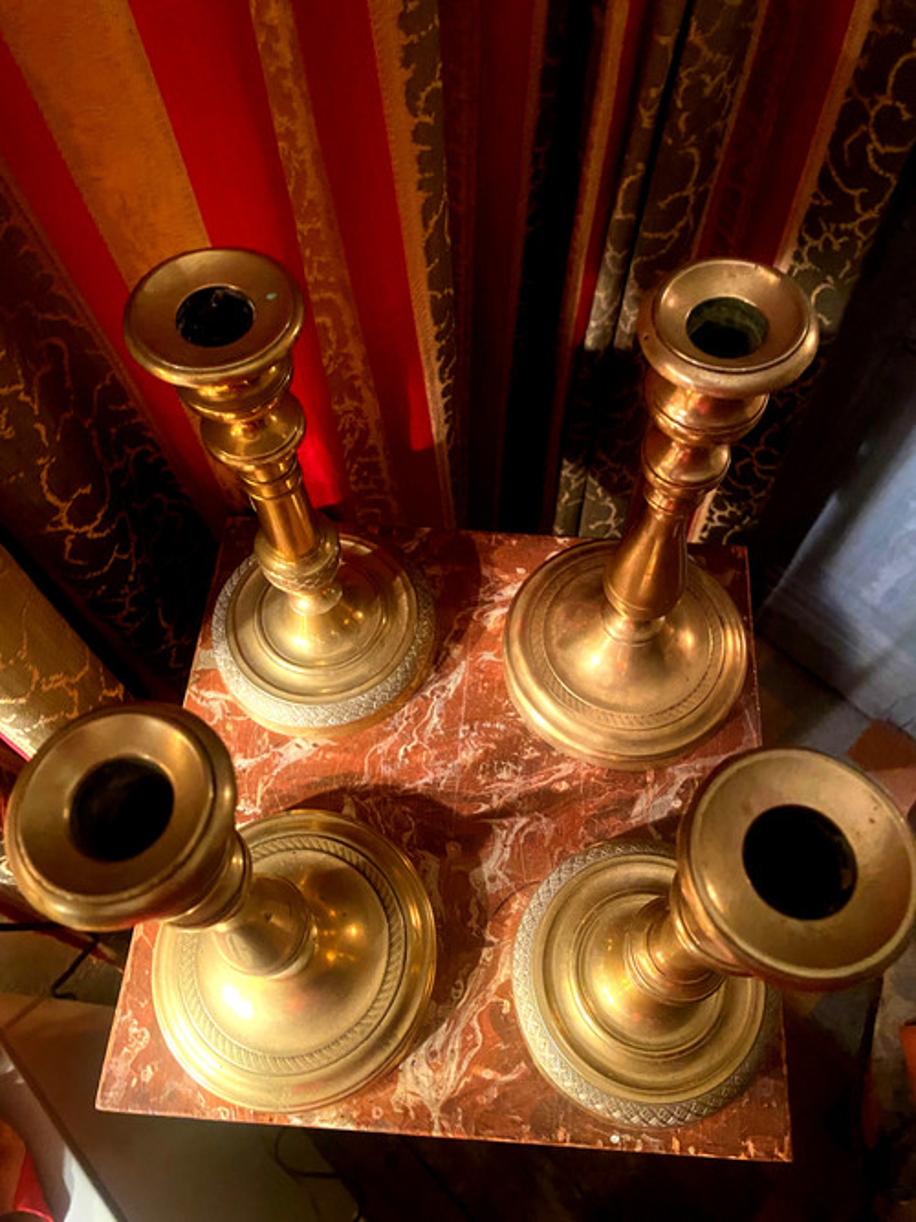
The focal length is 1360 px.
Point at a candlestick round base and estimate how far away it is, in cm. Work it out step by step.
Position in the image: (317, 997)
Endpoints: (215, 1092), (402, 854)
Apparent size = sqrt((402 - 215)**2 + (1092 - 854)**2) = 303 px
Physical size ~ 12.4 cm
Distance = focal length * physical size / apparent size = 1360 * 12.4 / 303 = 55.7 cm
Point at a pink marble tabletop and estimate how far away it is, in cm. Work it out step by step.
Position in the image: (462, 861)
Endpoints: (457, 1136), (462, 532)
Apparent size = sqrt((462 - 457)**2 + (1136 - 532)**2) = 604 px
Physical size ~ 26.7 cm
Distance = focal length * physical size / apparent size = 1360 * 26.7 / 604 = 60.1 cm
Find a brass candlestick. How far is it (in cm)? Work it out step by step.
Position in the image: (642, 592)
Endpoints: (587, 757), (752, 266)
Apparent size = sqrt((752 - 587)**2 + (757 - 266)**2) = 518 px
Physical size ~ 22.6 cm
Distance = focal length * physical size / apparent size = 1360 * 22.6 / 518 = 59.3 cm
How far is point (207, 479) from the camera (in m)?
0.67
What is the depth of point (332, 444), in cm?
67.9
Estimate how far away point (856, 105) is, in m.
0.55
